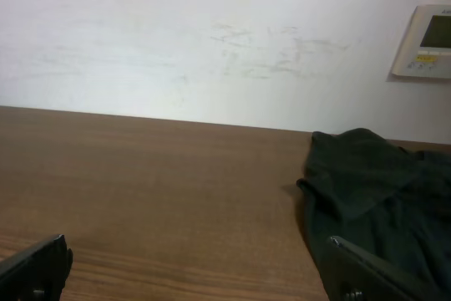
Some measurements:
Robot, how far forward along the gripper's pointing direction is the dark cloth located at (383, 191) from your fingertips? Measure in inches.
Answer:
11 in.
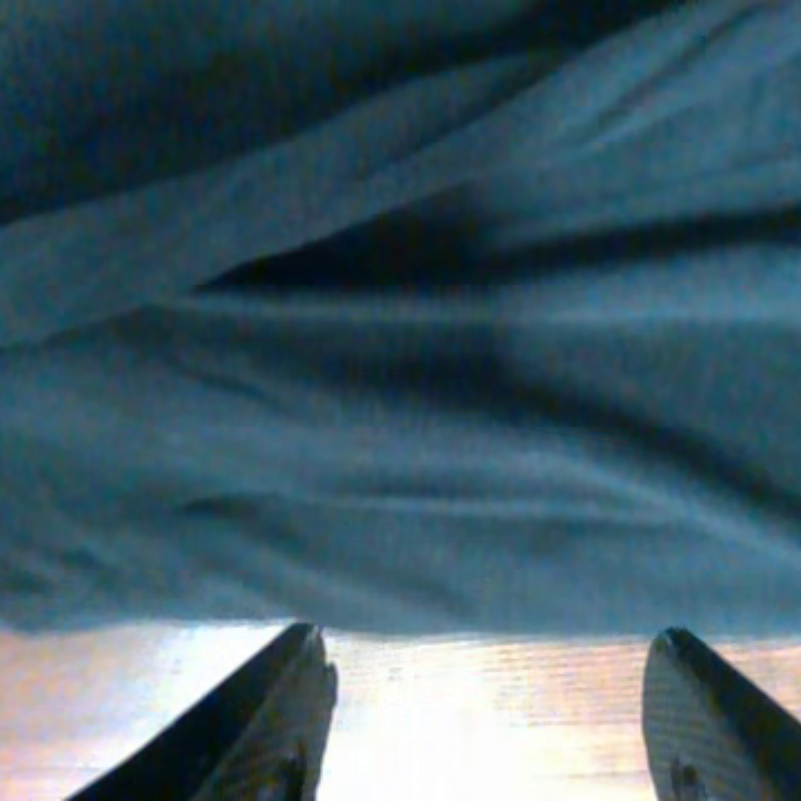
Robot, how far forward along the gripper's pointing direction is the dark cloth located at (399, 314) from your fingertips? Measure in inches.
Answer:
3 in.
